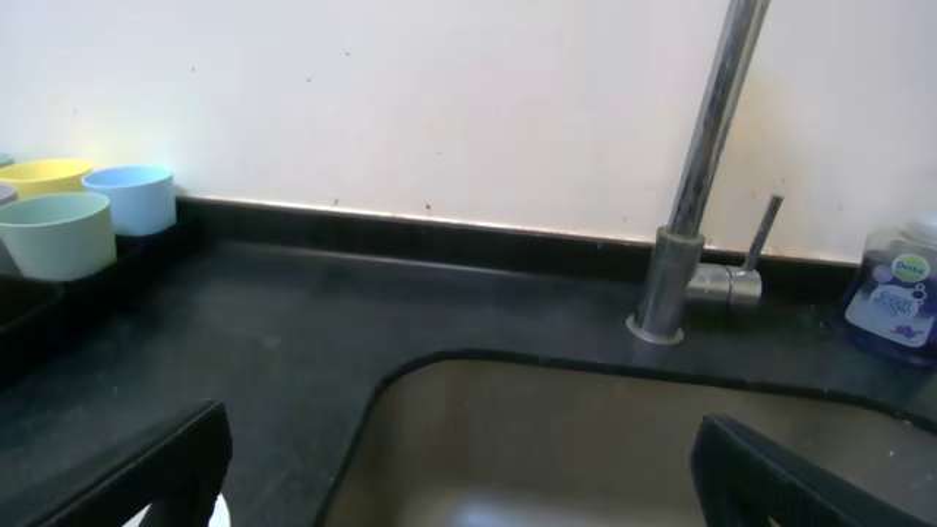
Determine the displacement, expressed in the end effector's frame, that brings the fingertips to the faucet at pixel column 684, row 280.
You'd move 171 mm to the right, 118 mm down and 266 mm forward.
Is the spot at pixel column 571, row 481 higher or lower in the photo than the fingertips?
The spot at pixel column 571, row 481 is lower in the photo.
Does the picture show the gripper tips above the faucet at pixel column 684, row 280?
No.
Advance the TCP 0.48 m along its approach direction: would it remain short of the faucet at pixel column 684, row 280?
No
